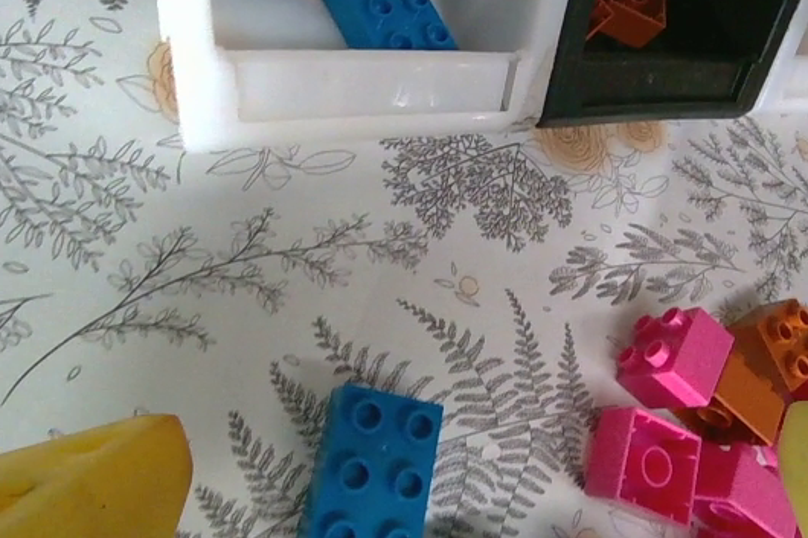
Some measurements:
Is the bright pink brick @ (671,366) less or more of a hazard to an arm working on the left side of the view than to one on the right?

less

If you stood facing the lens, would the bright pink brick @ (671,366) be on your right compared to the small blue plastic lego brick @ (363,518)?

no

